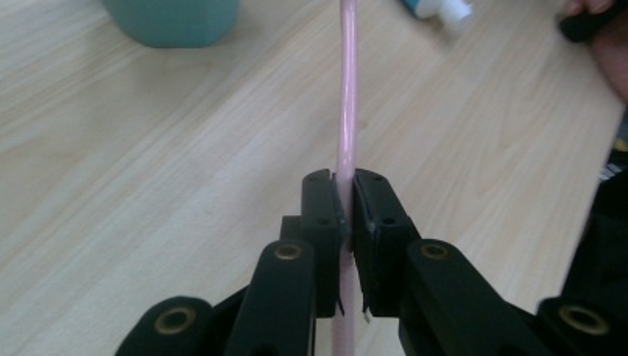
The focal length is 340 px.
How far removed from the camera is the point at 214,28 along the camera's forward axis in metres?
0.181

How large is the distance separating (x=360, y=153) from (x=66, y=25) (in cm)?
17.0

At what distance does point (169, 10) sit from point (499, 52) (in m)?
0.234

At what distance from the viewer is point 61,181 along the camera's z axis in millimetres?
147

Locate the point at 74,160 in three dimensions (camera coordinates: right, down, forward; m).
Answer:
(-0.110, -0.008, 0.152)

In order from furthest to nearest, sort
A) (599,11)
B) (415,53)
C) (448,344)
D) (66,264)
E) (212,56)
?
(599,11) → (415,53) → (212,56) → (66,264) → (448,344)

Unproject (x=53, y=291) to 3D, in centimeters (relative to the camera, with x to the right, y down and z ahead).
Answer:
(-10.4, 4.5, 13.3)

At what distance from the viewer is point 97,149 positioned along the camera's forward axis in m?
0.156

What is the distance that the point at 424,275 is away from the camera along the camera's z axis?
0.064m

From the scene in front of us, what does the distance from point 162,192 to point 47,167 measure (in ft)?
0.164

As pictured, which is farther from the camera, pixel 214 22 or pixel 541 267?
pixel 541 267

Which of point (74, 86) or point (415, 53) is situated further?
point (415, 53)

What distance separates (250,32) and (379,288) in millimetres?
176

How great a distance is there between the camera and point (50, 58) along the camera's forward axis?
0.541 feet

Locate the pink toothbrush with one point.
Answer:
(346, 89)

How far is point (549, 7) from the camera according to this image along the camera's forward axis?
299 mm

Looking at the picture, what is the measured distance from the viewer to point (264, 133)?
0.597 ft

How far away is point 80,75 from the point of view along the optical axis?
0.545 ft
